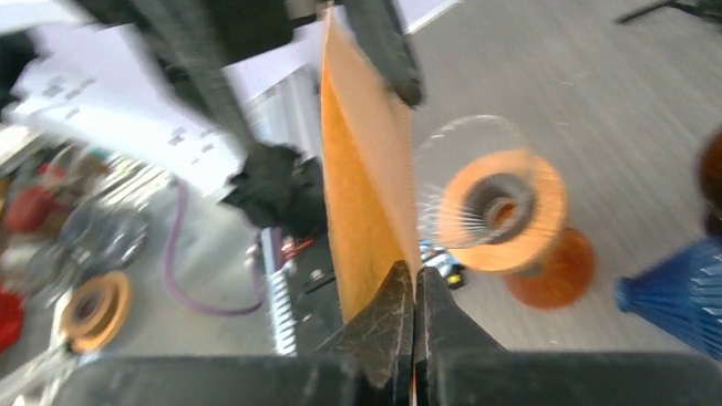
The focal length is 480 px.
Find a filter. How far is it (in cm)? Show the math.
Position in the image: (684, 294)
Edges: (668, 332), (719, 237)
Apparent size = √((719 - 668)² + (332 - 237)²) = 108 px
Real size ≈ 8.2 cm
Distance = focal length × real size / apparent size = 480 × 8.2 / 108 = 36.4 cm
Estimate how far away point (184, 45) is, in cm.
14.3
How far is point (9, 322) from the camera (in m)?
1.95
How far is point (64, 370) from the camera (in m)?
0.75
